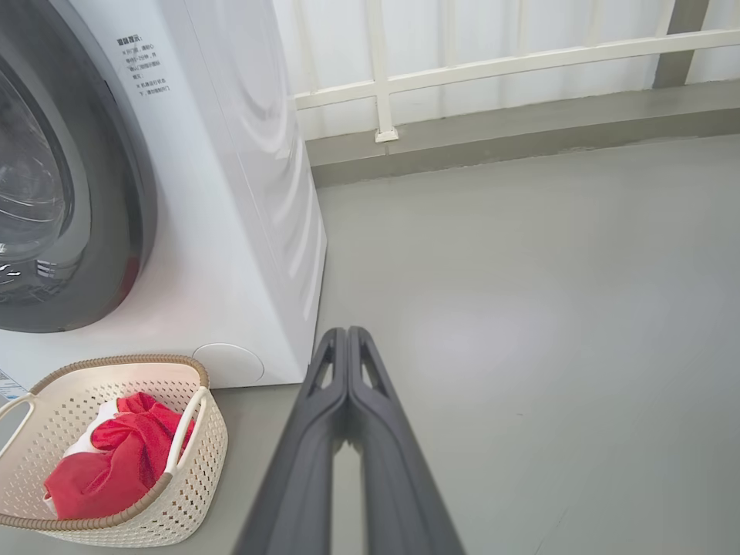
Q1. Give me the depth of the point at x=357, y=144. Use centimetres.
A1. It's about 139.6 cm away.

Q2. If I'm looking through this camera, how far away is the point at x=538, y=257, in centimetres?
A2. The depth is 87.1 cm.

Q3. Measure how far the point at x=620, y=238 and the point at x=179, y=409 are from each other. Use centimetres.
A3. I'd say 97.6 cm.

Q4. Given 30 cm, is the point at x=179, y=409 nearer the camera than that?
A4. no

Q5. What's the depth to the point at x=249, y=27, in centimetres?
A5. 54.1 cm.

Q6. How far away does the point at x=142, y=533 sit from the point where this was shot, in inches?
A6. Around 15.5 in.

